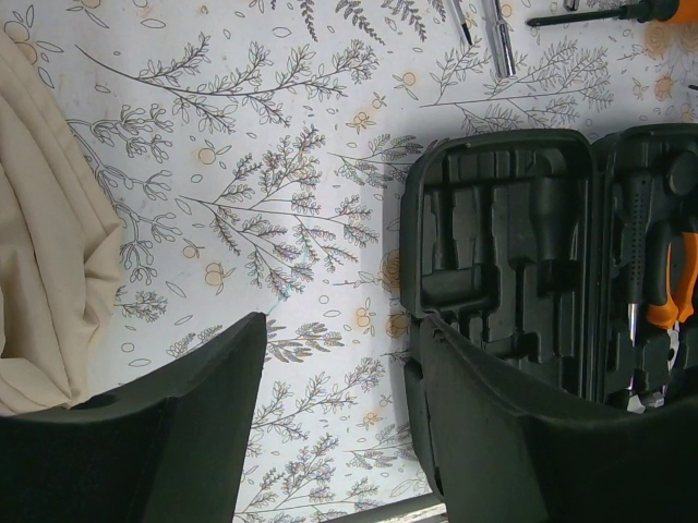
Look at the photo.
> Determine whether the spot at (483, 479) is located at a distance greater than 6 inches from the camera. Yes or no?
No
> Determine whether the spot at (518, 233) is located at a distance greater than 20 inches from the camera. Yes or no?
No
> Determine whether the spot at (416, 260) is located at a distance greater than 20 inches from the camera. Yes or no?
No
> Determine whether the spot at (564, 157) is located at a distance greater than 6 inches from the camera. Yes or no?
Yes
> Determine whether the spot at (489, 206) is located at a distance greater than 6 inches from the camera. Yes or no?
Yes
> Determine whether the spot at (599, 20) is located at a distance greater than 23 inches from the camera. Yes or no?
No
